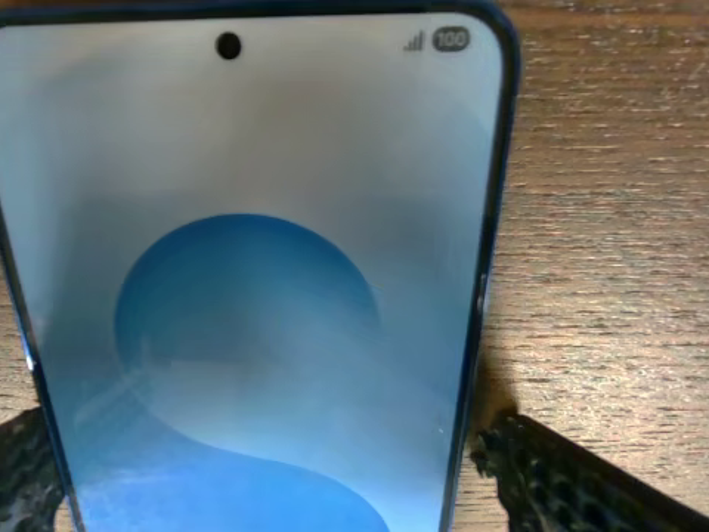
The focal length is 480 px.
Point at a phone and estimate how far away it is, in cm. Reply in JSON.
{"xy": [241, 154], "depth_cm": 6.8}
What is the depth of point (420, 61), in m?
0.064
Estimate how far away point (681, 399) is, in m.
0.094
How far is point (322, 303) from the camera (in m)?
0.077
